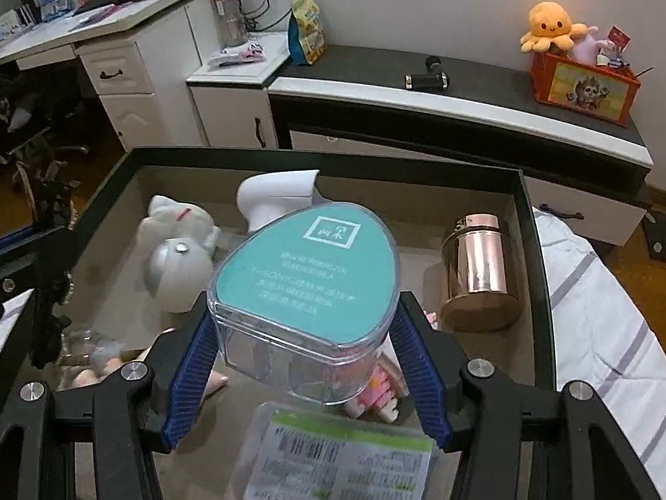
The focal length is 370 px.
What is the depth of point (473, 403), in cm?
6.8
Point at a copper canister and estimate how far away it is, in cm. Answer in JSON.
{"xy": [480, 298], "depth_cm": 16.1}
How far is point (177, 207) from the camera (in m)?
0.215
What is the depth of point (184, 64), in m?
1.105
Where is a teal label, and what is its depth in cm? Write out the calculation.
Pixel: (319, 271)
Opposite edges: (247, 240), (398, 292)
Apparent size = sqrt((398 - 247)**2 + (292 - 240)**2) = 160 px
True size ~ 4.9 cm
Distance from the camera = focal length * true size / apparent size = 370 * 4.9 / 160 = 11.3 cm
